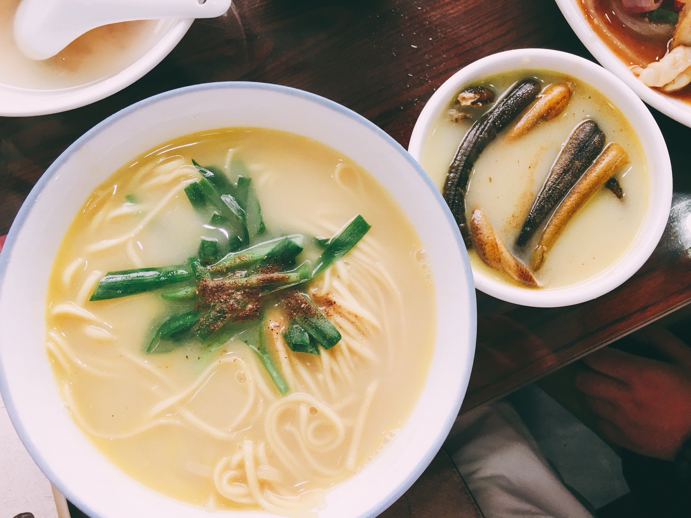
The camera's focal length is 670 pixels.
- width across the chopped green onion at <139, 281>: 1 centimeter.
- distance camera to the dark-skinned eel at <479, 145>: 31 centimeters.
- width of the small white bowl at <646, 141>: 12 centimeters.
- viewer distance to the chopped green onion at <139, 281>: 29 centimeters.
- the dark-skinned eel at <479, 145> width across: 1 centimeter.
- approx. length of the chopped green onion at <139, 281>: 4 centimeters.
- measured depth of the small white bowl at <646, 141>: 31 centimeters.
